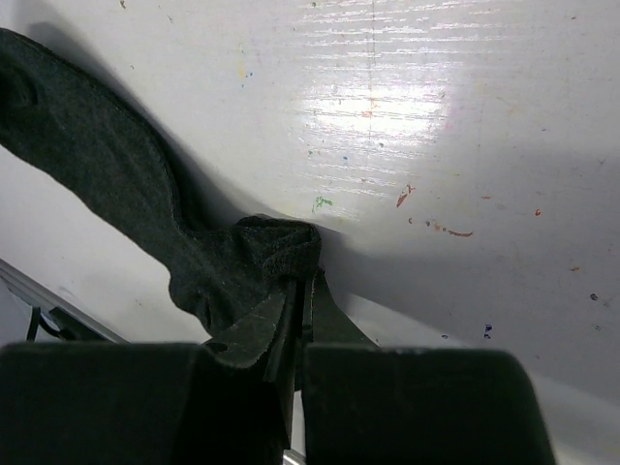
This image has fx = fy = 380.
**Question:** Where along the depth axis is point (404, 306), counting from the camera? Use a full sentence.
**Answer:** The distance between the lens and point (404, 306) is 13.7 cm.

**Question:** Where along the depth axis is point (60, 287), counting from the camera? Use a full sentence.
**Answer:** The distance between the lens and point (60, 287) is 42.6 cm.

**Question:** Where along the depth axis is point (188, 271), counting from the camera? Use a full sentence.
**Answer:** The distance between the lens and point (188, 271) is 20.4 cm.

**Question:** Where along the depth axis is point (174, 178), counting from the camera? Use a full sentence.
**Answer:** The distance between the lens and point (174, 178) is 17.0 cm.

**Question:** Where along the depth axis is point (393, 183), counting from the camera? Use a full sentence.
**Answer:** The distance between the lens and point (393, 183) is 11.3 cm.

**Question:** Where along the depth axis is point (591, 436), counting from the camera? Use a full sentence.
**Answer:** The distance between the lens and point (591, 436) is 12.0 cm.

